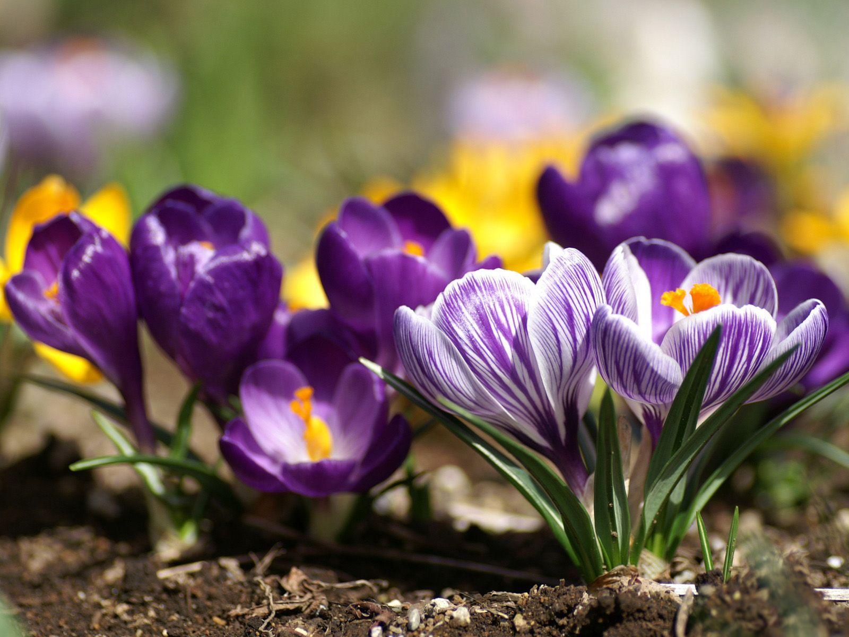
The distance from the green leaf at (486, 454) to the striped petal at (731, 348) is 0.047 m.
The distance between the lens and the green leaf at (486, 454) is 0.225 m.
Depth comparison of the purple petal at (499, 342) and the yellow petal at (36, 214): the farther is the yellow petal.
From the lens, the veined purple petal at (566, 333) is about 0.218 m away.
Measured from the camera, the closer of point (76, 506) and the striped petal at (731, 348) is the striped petal at (731, 348).
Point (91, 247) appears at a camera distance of 0.244 m.
